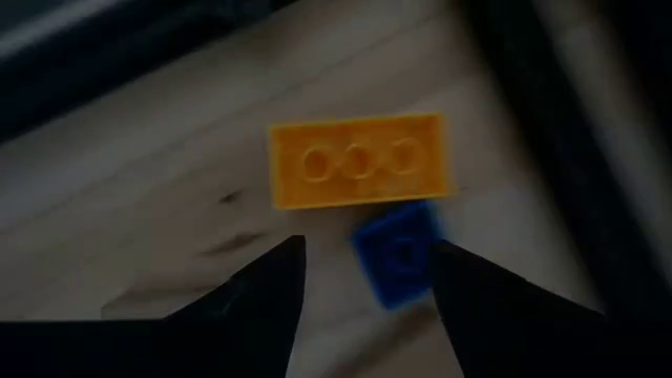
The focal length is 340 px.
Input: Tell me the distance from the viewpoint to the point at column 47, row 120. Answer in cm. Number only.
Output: 14.9
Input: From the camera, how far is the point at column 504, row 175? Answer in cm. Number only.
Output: 15.0
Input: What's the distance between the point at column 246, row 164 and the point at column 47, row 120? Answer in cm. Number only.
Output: 9.0
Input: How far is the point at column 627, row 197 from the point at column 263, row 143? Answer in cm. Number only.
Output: 15.4
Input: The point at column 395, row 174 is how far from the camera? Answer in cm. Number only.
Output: 12.9
